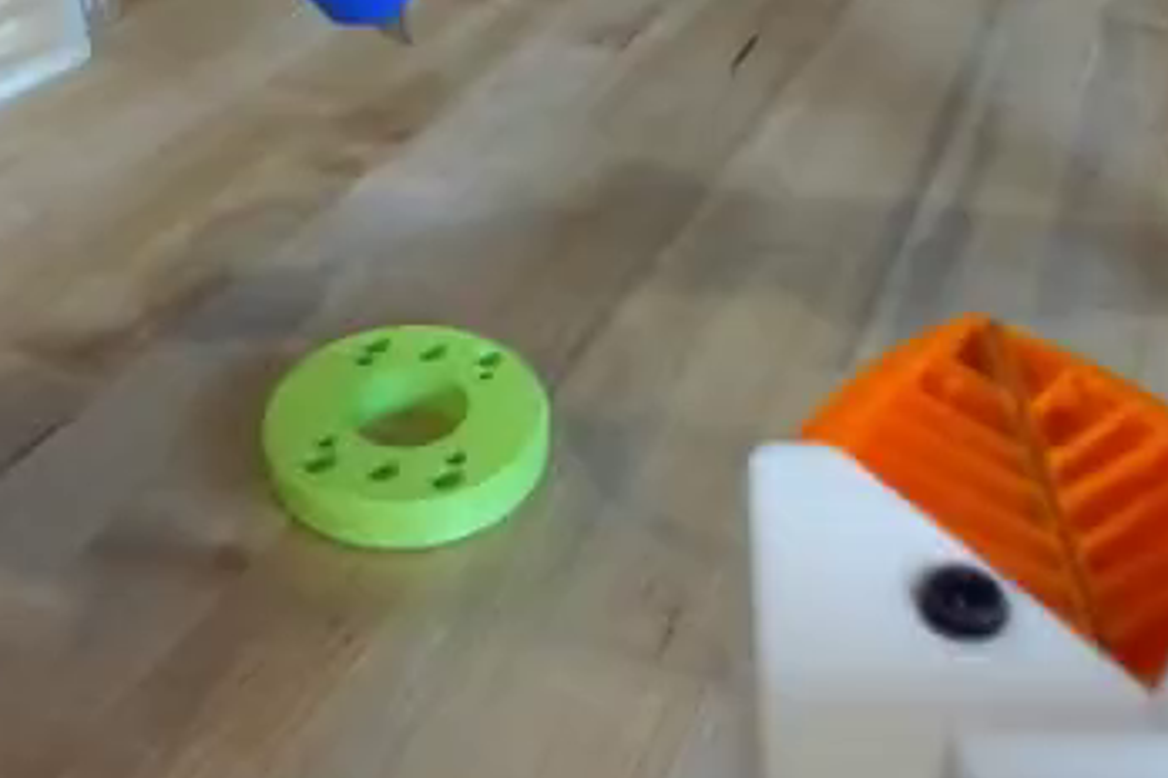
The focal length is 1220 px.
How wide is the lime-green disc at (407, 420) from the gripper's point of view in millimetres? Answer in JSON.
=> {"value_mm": 88}
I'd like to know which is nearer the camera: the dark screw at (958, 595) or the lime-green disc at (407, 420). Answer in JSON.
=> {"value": "dark screw"}
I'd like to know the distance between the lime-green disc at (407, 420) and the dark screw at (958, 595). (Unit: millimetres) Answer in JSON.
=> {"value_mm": 312}
